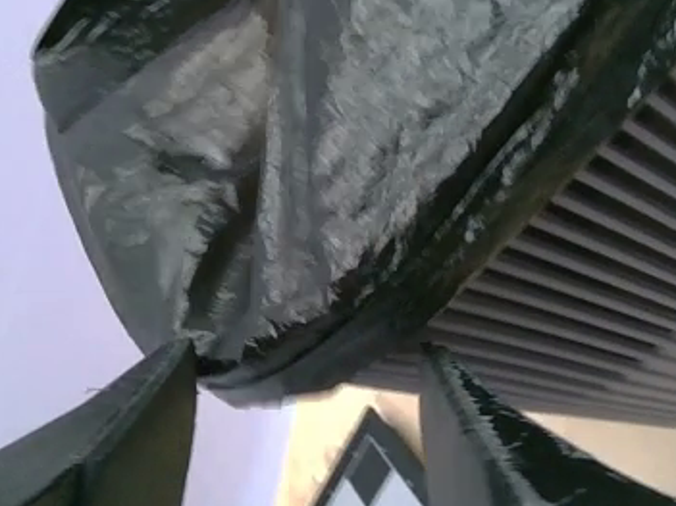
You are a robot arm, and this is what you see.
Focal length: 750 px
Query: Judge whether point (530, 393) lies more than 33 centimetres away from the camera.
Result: no
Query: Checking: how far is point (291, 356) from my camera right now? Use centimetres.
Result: about 13.9 centimetres
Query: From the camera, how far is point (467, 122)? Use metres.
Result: about 0.122 metres
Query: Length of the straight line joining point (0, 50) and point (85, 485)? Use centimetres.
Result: about 54.8 centimetres
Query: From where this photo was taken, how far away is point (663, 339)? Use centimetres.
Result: about 20.1 centimetres
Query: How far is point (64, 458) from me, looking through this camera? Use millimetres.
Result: about 91 millimetres
